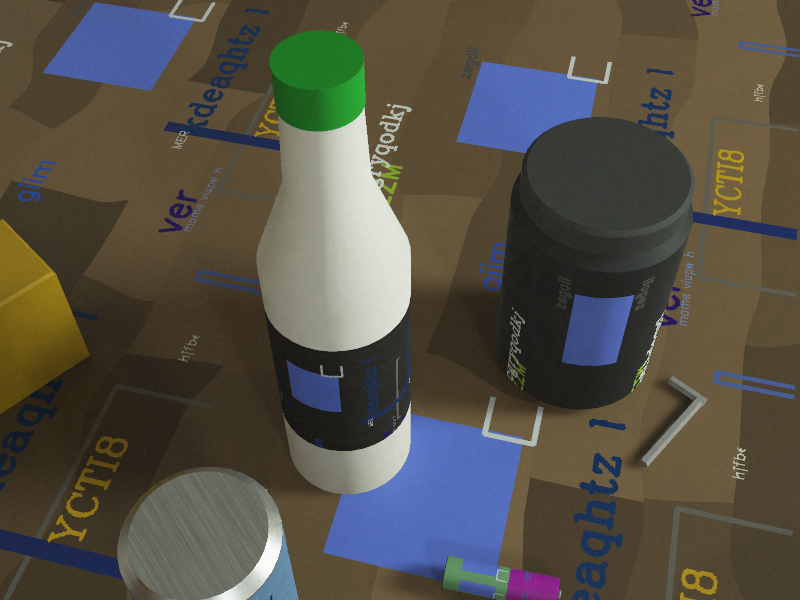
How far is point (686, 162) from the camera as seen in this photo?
43.6 centimetres

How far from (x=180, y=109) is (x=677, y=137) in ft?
1.044

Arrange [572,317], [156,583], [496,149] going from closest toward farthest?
[156,583]
[572,317]
[496,149]

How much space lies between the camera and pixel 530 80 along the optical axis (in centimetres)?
67.5

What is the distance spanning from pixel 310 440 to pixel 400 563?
0.070m

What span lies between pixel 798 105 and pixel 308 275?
1.398 ft

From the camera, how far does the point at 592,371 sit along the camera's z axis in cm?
47.9

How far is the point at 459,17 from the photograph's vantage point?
719 mm

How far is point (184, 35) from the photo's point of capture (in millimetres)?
708

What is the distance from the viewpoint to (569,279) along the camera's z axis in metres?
0.433

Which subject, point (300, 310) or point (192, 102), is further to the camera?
point (192, 102)

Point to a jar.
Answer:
(591, 259)

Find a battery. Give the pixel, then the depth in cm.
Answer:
(498, 581), 44.0 cm

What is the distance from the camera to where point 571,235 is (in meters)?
0.418

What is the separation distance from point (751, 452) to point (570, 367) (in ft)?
0.335

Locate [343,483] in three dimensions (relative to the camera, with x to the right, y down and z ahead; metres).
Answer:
(-0.026, 0.086, 0.475)

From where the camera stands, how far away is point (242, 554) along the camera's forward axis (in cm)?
32.0

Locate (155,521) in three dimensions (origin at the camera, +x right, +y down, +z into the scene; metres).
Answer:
(-0.079, 0.071, 0.328)

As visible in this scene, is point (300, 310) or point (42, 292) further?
point (42, 292)
